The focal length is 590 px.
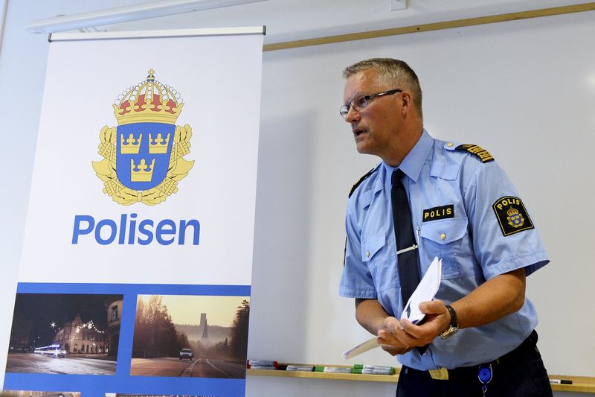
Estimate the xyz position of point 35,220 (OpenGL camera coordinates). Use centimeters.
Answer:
(-113, -9, -255)

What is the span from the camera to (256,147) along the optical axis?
2.49 metres

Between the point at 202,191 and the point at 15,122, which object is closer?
the point at 202,191

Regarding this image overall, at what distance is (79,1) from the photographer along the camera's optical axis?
3.45 meters

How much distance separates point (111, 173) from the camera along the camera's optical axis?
256 centimetres

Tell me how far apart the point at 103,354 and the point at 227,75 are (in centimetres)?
127

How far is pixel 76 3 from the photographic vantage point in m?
3.45

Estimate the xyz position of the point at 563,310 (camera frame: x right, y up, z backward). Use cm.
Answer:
(103, -43, -229)

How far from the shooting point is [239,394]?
2229mm

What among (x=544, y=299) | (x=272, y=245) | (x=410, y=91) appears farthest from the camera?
(x=272, y=245)

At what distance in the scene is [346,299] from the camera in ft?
8.63

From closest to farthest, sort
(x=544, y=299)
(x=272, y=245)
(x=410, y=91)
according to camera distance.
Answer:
(x=410, y=91), (x=544, y=299), (x=272, y=245)

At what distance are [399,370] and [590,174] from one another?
1.10m

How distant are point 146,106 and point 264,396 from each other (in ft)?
4.54

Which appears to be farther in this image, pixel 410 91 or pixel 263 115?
pixel 263 115

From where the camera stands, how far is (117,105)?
2.65m

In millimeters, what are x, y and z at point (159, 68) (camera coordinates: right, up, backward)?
(-625, 586, -2686)

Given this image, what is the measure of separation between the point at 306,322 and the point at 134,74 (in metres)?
1.37

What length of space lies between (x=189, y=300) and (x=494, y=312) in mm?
1320

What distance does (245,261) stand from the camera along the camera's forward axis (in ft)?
7.79

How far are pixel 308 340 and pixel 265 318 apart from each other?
0.23 metres

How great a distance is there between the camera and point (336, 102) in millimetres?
2854

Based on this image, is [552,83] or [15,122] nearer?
[552,83]
